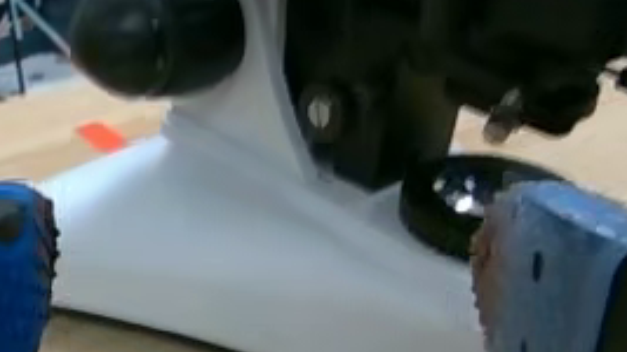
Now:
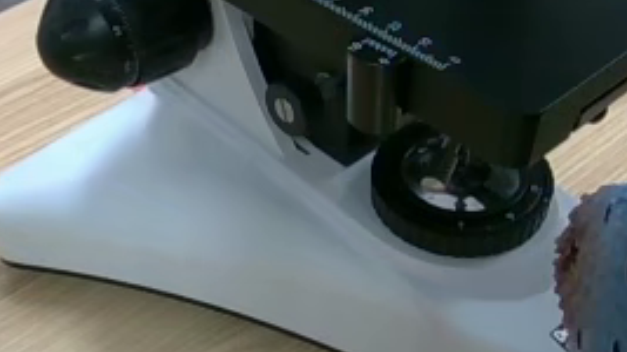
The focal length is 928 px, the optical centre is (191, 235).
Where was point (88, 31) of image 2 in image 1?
[124, 24]
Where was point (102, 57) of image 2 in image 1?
[135, 50]
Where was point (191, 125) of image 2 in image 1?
[207, 159]
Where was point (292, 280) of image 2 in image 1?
[313, 300]
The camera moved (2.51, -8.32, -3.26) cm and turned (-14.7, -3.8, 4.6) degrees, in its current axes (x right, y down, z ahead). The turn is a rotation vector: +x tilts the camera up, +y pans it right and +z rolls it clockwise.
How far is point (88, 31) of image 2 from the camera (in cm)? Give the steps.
In image 1: (124, 24)
Lens distortion: small
Without the rotation = (124, 24) rotated by (14.7, 3.8, -4.6) degrees = (154, -242)
Parallax in y = -242 - 31 = -273 px
Pixels from centre = -242 - 235 = -477 px
Depth = (focal length * move down - pixels from centre * move ahead) / parallax = (928 * (-8.32) - (-477) * (-3.26)) / (-273) = (-7720.96 - 1555.02) / (-273) = -9275.98 / (-273) = 34.0 cm
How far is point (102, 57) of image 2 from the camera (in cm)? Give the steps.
In image 1: (135, 50)
Lens distortion: small
Without the rotation = (135, 50) rotated by (14.7, 3.8, -4.6) degrees = (169, -213)
Parallax in y = -213 - 57 = -270 px
Pixels from centre = -213 - 235 = -448 px
Depth = (focal length * move down - pixels from centre * move ahead) / parallax = (928 * (-8.32) - (-448) * (-3.26)) / (-270) = (-7720.96 - 1460.48) / (-270) = -9181.44 / (-270) = 34.0 cm
